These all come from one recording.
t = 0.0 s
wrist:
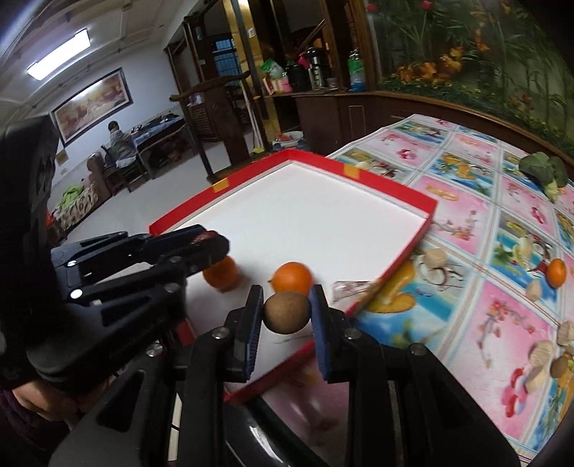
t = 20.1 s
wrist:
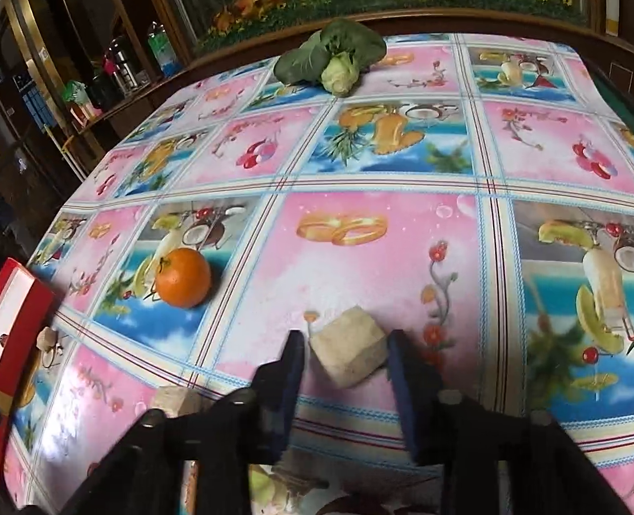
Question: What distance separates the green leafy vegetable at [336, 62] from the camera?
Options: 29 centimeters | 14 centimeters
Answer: 29 centimeters

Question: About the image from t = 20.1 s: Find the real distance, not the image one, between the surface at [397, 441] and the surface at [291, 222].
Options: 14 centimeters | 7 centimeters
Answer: 14 centimeters

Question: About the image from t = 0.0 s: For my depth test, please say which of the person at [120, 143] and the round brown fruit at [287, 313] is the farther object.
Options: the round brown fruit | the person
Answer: the person

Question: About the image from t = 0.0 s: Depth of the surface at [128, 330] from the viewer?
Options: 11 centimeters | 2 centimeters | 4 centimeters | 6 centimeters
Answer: 6 centimeters

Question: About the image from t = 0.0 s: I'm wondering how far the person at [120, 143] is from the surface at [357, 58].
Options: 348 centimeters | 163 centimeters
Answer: 348 centimeters

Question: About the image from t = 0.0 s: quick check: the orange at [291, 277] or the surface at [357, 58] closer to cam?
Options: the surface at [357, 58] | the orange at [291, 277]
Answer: the orange at [291, 277]

